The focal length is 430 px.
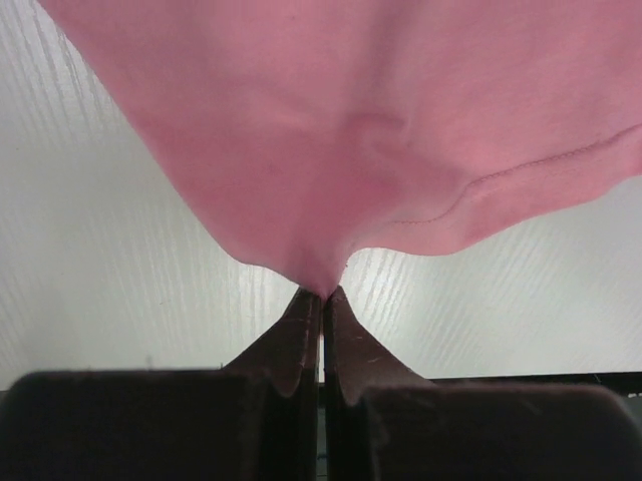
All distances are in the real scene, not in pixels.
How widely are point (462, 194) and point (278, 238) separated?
0.228ft

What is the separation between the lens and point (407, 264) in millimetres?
185

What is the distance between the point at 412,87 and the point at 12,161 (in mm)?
127

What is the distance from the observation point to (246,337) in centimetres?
20.9

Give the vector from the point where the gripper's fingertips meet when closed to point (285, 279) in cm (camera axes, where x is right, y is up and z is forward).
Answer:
(-1.5, 0.3, 3.5)

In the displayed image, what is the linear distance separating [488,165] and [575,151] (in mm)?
31

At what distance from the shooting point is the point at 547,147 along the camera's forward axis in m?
0.148

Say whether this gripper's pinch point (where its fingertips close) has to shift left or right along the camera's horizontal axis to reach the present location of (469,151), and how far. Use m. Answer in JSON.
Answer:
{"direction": "right", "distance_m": 0.050}

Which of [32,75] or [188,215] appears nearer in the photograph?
[32,75]

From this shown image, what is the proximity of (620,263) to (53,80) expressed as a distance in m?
0.235

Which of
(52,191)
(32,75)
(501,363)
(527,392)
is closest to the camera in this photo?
(527,392)

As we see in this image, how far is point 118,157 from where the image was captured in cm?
13.9

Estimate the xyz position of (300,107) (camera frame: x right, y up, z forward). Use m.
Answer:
(-0.006, 0.041, 0.133)

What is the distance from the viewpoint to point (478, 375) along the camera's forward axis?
25.7 centimetres

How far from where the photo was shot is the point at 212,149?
0.457 ft

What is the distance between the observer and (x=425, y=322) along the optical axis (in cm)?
21.5

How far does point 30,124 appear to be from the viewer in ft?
0.422

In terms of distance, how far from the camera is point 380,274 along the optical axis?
18.7cm

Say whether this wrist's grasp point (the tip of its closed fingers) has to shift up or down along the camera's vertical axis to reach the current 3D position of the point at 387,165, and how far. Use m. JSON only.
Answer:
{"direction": "up", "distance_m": 0.044}

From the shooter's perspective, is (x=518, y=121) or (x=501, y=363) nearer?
(x=518, y=121)

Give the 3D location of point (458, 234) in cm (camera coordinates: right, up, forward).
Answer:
(5.4, 0.2, 17.0)

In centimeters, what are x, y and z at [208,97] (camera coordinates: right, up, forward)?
(-3.3, 4.2, 12.8)

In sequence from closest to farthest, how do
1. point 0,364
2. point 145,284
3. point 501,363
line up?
point 145,284
point 0,364
point 501,363

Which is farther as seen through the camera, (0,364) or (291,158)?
(0,364)

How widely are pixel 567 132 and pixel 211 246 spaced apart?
0.133m

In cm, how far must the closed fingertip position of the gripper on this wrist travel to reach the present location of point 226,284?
5.2

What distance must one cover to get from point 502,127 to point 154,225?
12.5cm
